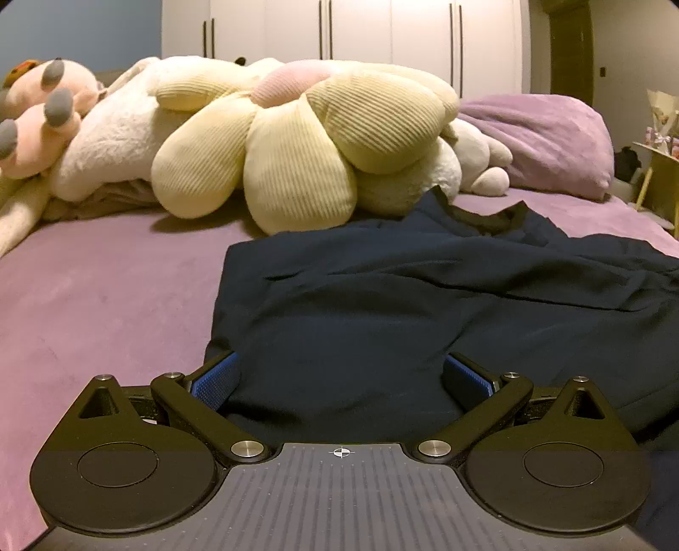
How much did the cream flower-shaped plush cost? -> The photo can't show that.
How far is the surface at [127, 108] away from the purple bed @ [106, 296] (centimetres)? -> 46.6
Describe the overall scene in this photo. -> A dark navy garment lies on a bed with purple bedding, with a two-fingered gripper in front of it. Behind it are several plush toys, including a large cream flower-shaped one, and a purple pillow or bundle. White cabinets with dark handles stand along the back wall.
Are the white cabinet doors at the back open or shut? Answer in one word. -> Shut
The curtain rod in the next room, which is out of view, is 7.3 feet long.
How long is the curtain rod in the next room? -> 7.3 feet
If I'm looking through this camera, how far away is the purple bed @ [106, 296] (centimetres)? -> 28.0
